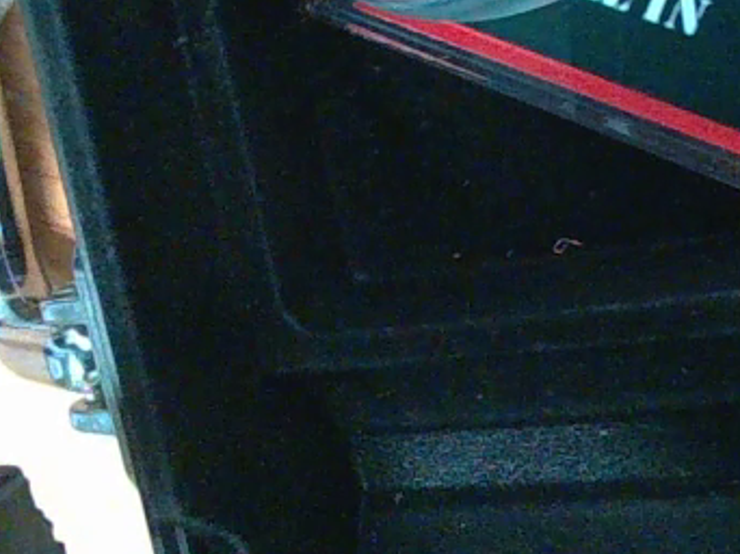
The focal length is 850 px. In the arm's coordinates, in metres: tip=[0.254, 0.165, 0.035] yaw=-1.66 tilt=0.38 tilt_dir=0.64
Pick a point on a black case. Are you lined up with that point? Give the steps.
Black case: pixel (474, 479)
Where the gripper would land: (488, 440)
Offset right in the image ≈ -0.001 m
Offset up in the image ≈ -0.006 m
Image right, in the arm's axes = (cos(yaw), sin(yaw)) = (cos(-1.66), sin(-1.66)) = (-0.089, -0.996)
Image up, in the arm's axes = (-sin(yaw), cos(yaw)) = (0.996, -0.089)
Move = offset right × image right + offset up × image up = -0.001 × (-0.089, -0.996) + (-0.006) × (0.996, -0.089) = (-0.006, 0.002) m
Target = tip + move = (0.254, 0.165) + (-0.006, 0.002) = (0.248, 0.167) m
Length of the move = √((-0.006)² + 0.002²) = 0.006 m
Lined up (within 0.02 m)? 0.006 < 0.02, so yes
